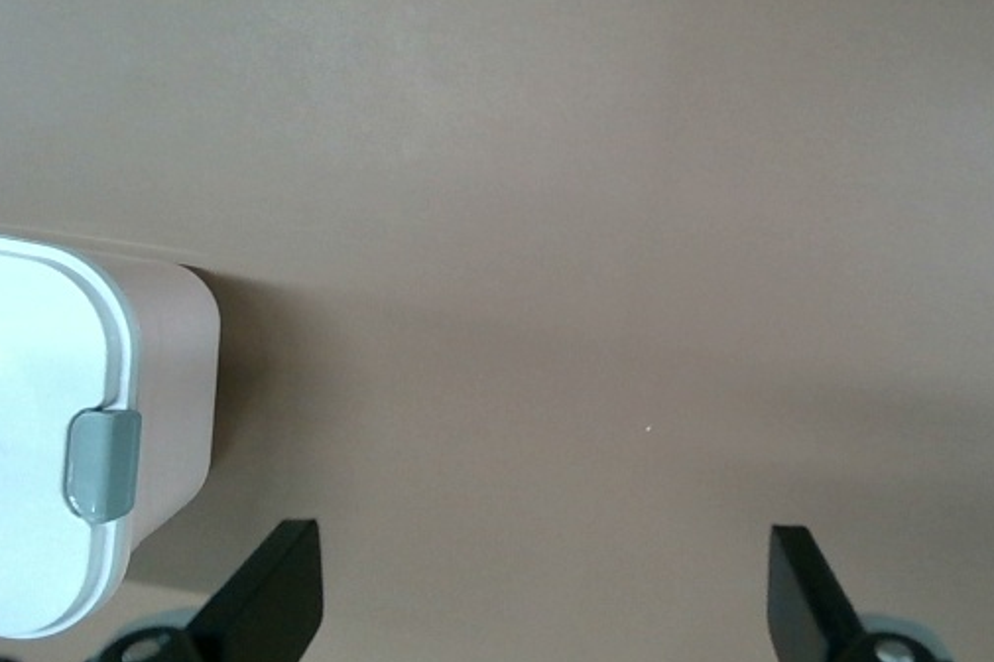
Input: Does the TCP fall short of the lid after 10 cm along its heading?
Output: Yes
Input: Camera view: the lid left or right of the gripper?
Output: Left
